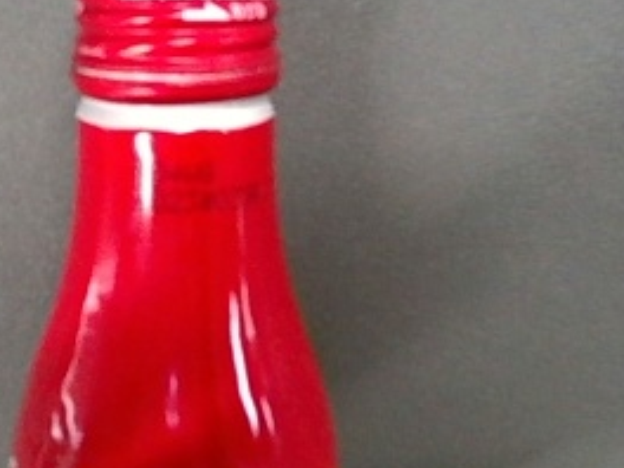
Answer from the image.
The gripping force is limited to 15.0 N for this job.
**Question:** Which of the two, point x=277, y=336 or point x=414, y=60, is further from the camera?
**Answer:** point x=414, y=60

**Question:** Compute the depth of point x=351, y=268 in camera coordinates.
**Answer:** about 15.8cm

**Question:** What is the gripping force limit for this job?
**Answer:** 15.0 N

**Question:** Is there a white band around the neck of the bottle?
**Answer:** Yes, a white band goes around the neck.

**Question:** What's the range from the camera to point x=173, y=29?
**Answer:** about 10.7cm

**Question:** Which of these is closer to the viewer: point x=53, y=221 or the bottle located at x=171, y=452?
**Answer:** the bottle located at x=171, y=452

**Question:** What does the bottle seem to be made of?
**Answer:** Shiny metal, or possibly plastic

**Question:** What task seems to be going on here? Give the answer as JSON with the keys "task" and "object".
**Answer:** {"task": "possibly approaching or picking up an item", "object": "red bottle"}

